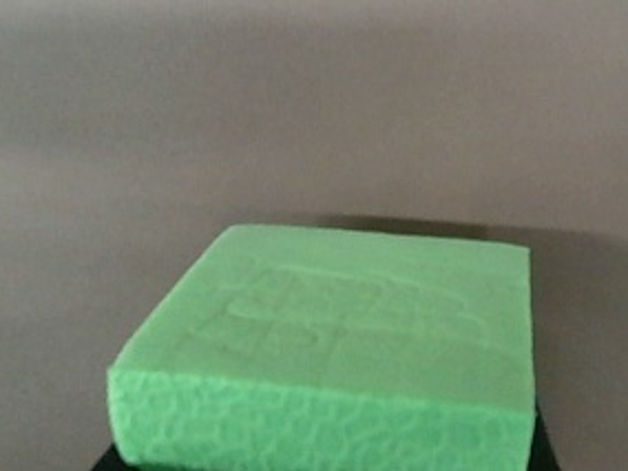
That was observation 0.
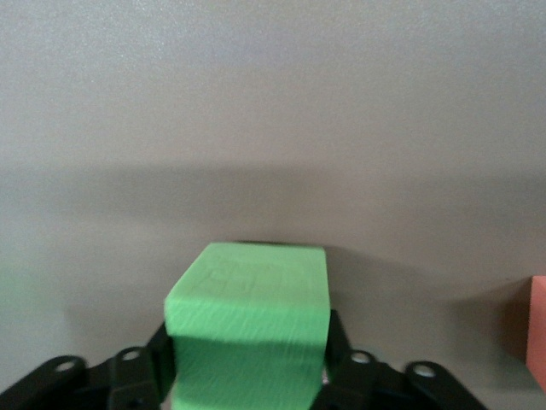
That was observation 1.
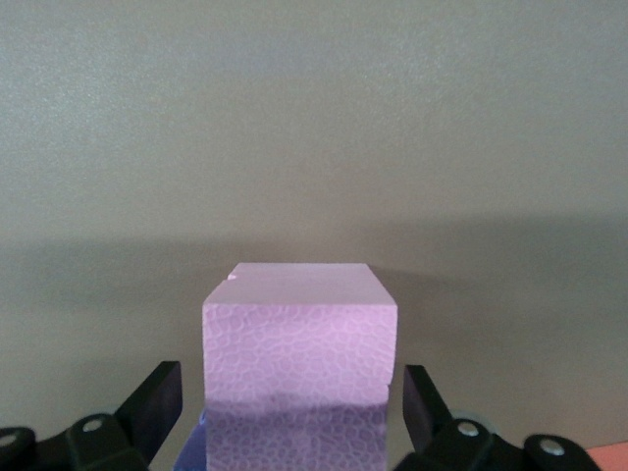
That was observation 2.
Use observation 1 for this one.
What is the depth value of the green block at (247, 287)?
5.1 inches, roughly.
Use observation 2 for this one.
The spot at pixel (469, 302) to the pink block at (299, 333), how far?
Just about 3.9 inches.
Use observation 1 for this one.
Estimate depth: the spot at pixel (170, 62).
Approximately 6.4 inches.
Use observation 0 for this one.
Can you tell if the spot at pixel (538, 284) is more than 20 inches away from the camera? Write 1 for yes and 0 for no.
0
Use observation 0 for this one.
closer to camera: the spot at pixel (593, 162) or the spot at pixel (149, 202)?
The spot at pixel (593, 162) is nearer.
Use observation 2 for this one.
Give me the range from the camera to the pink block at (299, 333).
Roughly 4.6 inches.
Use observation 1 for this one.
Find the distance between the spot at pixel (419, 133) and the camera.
6.1 inches or so.
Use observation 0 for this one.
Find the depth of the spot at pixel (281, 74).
It's 7.3 inches away.
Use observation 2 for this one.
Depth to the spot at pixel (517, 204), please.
Depth: 6.8 inches.
